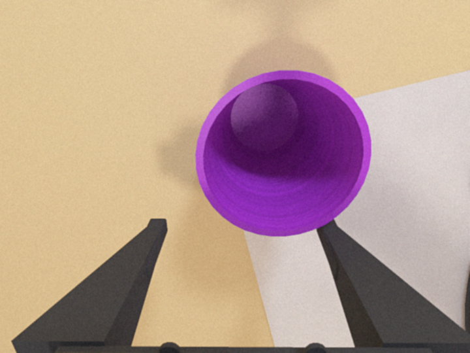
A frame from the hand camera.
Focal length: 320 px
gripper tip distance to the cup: 6 cm.
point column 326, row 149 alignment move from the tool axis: Right 4 cm; up 3 cm.
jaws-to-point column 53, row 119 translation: Left 12 cm; up 3 cm; forward 7 cm.
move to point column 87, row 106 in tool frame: Left 10 cm; up 4 cm; forward 7 cm.
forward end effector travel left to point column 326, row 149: 2 cm.
